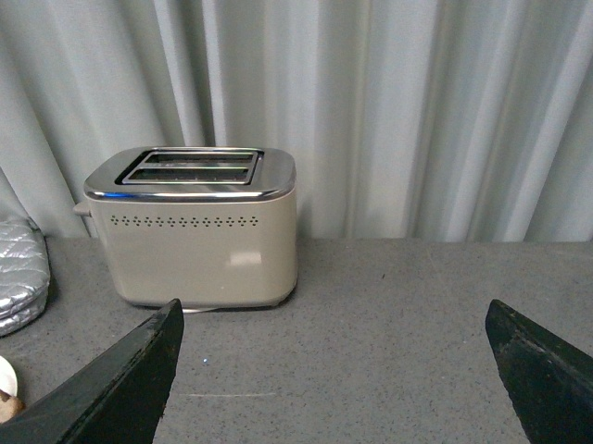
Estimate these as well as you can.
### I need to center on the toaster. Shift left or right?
Left

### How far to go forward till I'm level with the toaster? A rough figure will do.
29 cm

